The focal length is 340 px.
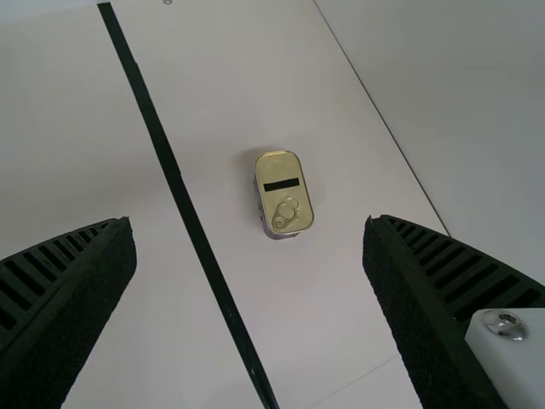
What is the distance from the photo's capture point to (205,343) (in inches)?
14.65

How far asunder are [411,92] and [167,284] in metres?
0.390

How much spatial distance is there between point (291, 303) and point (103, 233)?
0.327 m

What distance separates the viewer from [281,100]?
18.96 inches

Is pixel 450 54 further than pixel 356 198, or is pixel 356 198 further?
pixel 356 198

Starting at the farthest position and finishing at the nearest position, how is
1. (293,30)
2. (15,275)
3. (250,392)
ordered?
(293,30)
(250,392)
(15,275)

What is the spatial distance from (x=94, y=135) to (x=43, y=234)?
0.134 meters

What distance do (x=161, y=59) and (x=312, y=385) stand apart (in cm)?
46.7

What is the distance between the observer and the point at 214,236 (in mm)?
409

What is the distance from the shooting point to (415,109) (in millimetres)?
440

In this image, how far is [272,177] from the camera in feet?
1.297

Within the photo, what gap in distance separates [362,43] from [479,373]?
0.513 metres

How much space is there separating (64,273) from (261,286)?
330mm

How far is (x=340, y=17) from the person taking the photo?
51.0 centimetres

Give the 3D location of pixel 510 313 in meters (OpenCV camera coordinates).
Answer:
(0.045, 0.021, 0.063)

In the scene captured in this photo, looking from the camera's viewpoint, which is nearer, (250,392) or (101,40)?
(250,392)

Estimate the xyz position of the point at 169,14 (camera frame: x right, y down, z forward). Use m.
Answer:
(-0.155, -0.284, 0.496)

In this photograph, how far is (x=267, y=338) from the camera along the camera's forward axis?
384 mm

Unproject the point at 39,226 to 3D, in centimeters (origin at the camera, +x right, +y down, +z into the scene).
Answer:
(-26.9, 2.6, 38.2)

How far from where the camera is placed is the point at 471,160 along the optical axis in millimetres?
391

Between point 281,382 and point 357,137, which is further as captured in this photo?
point 357,137

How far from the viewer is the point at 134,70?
0.460 m

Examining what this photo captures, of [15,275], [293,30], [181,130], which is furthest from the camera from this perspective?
[293,30]
